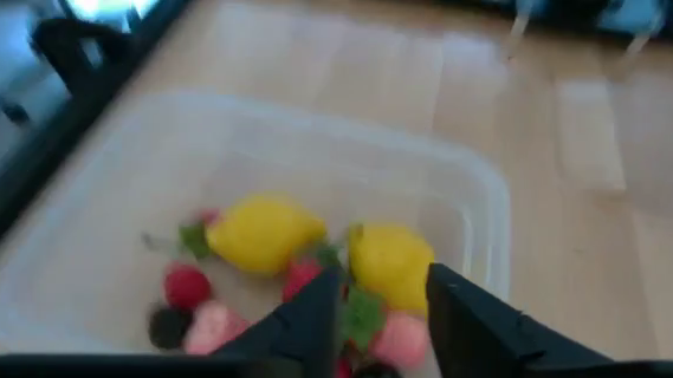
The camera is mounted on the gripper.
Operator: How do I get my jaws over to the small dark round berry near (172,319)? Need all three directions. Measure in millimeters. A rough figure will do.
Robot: left 101 mm; down 59 mm; forward 66 mm
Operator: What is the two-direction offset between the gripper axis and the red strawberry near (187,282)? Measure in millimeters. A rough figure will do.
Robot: left 97 mm; down 46 mm
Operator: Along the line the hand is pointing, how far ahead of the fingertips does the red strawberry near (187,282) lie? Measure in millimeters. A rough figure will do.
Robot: about 80 mm
